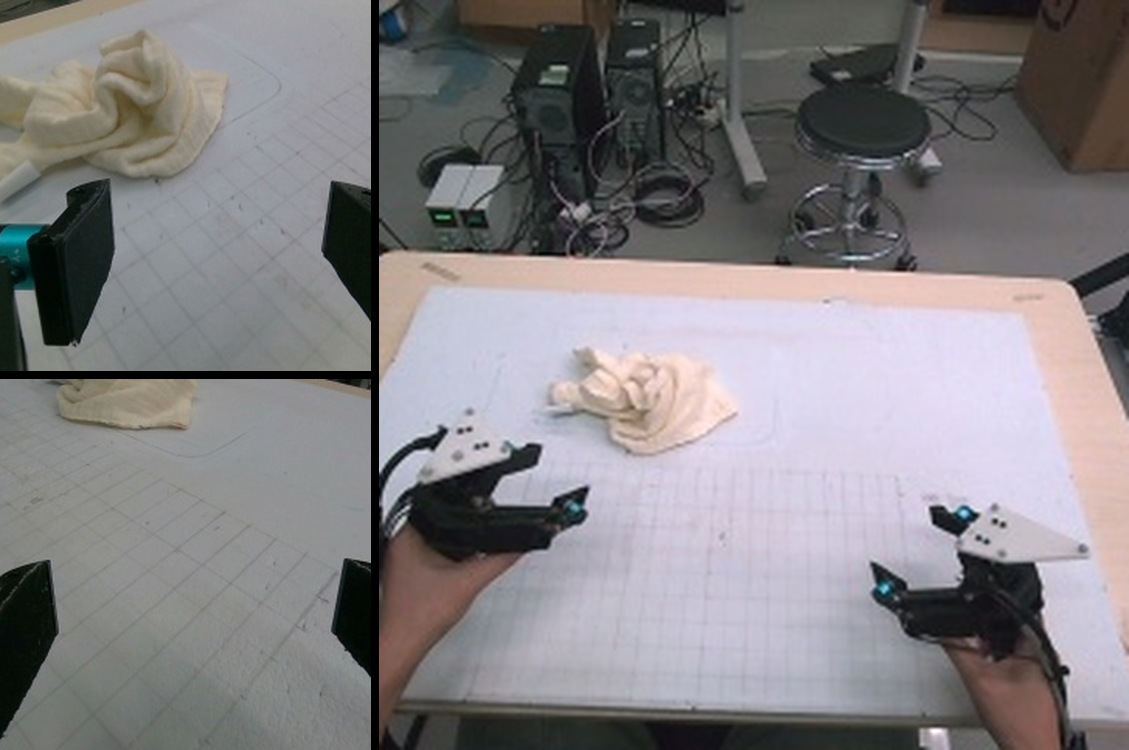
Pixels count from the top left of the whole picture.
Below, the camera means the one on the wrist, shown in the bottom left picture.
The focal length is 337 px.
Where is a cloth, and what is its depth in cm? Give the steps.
Location: (130, 401)
Endpoints: (58, 403), (190, 403)
Span in pixels = 190 − 58 = 132 px
Physical span ≈ 13.2 cm
Depth = focal length × physical span / span in pixels = 337 × 13.2 / 132 = 33.7 cm
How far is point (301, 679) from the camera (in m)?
0.14
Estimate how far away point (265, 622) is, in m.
0.16
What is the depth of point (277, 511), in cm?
22.5
